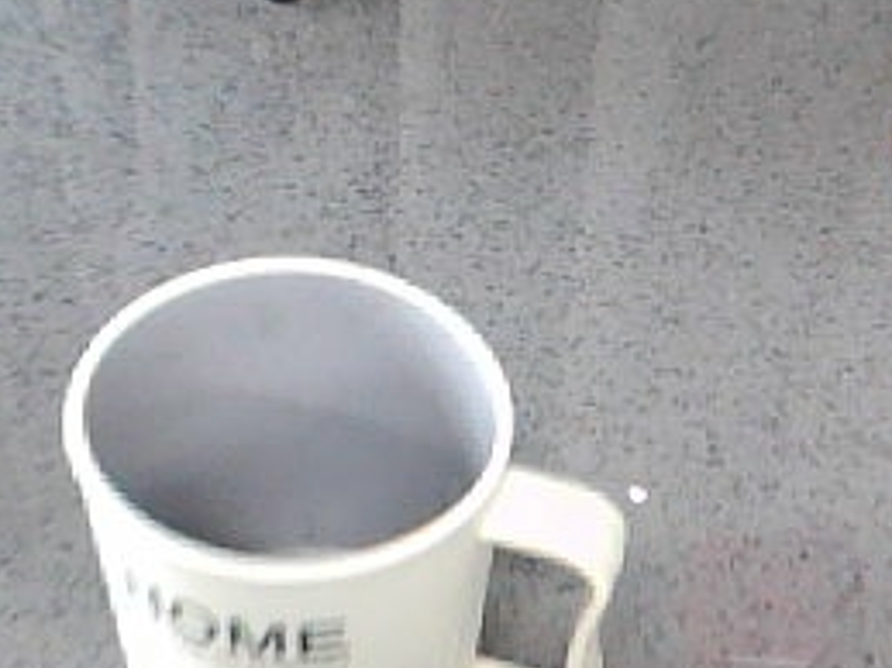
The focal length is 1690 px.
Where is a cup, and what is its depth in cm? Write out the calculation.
Position in the image: (304, 587)
Edges: (105, 587), (530, 469)
Size in pixels = sqrt((530 - 105)^2 + (587 - 469)^2) = 441 px
Real size ≈ 8.3 cm
Distance from the camera = focal length * real size / size in pixels = 1690 * 8.3 / 441 = 31.8 cm
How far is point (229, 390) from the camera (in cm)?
35.5
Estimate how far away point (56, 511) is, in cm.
41.1
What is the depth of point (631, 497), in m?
0.44
